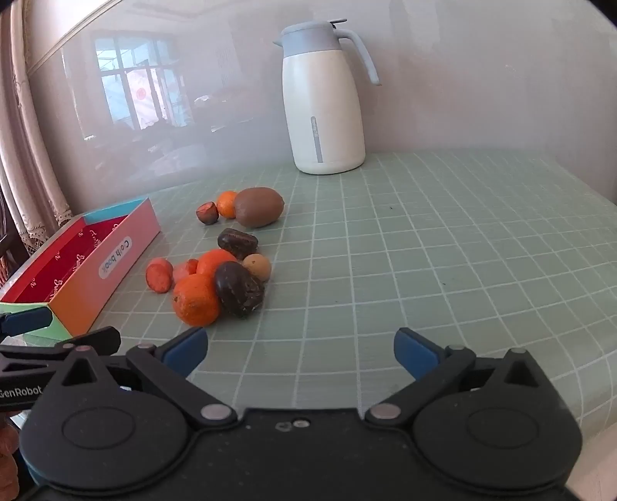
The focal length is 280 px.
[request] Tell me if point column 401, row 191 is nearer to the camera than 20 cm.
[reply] no
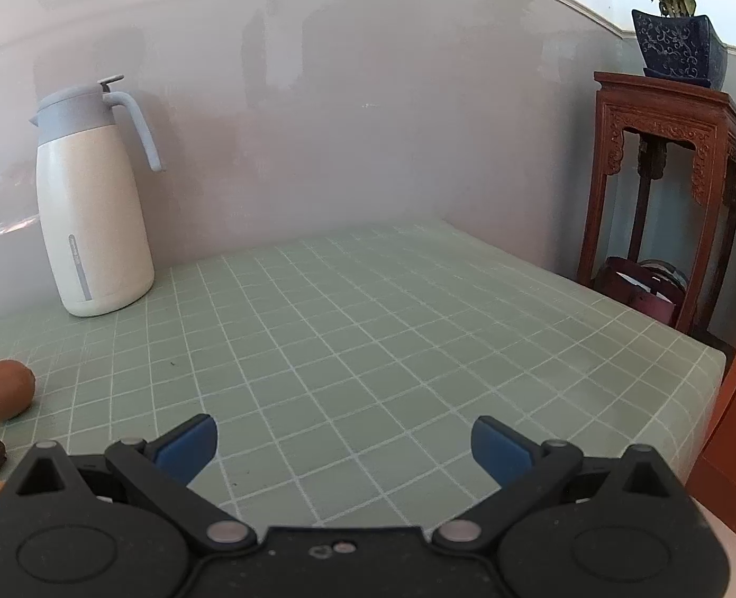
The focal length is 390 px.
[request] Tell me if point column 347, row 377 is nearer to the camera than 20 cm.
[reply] no
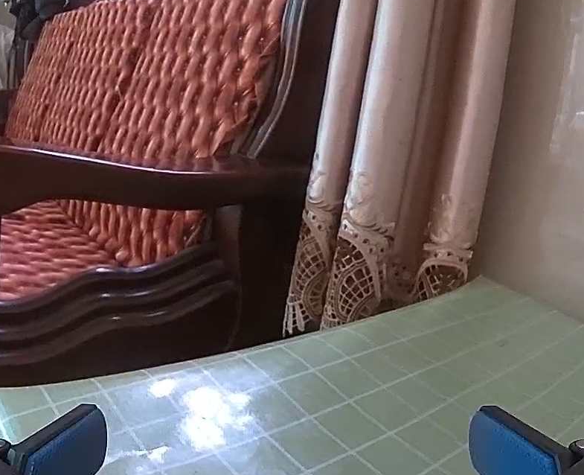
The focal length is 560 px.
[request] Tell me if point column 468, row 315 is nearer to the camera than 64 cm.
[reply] yes
